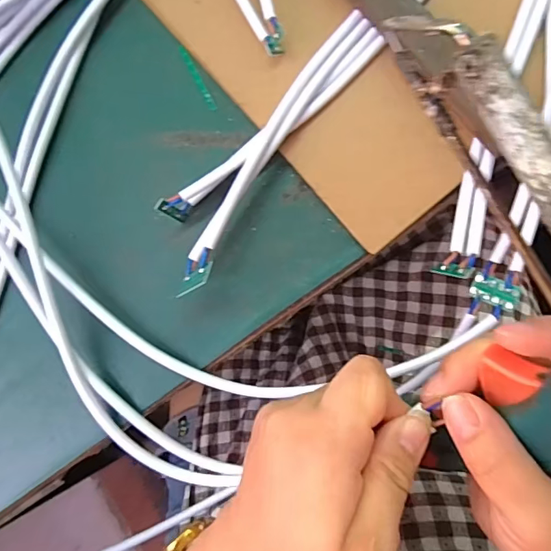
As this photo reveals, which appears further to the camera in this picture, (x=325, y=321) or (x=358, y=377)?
(x=325, y=321)

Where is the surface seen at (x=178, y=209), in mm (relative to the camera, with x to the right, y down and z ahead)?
(-56, -38, 276)

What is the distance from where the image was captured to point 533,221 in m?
0.256

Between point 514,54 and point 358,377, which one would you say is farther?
point 514,54

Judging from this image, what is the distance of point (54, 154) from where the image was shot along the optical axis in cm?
30.3

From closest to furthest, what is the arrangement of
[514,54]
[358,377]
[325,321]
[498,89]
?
[498,89] < [358,377] < [514,54] < [325,321]

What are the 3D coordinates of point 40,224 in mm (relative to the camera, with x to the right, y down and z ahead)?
(-146, -32, 295)

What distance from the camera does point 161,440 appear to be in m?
0.277

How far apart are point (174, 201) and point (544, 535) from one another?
0.757ft

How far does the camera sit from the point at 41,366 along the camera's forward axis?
28.9 centimetres

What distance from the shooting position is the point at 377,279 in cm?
40.5

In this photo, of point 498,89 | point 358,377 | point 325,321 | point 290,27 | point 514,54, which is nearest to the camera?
point 498,89

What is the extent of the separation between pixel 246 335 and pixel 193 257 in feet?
0.177

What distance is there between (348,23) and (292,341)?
0.896 feet

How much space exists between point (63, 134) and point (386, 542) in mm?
290

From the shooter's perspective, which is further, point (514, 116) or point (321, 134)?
point (321, 134)

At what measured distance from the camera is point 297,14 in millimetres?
285

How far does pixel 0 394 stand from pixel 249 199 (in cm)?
19.5

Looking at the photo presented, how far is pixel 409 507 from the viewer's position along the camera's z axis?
30.2 cm

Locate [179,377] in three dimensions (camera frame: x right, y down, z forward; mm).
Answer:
(-56, 59, 275)

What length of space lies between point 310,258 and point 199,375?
93 millimetres

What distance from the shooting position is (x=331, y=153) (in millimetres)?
274

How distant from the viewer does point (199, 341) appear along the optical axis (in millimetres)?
278
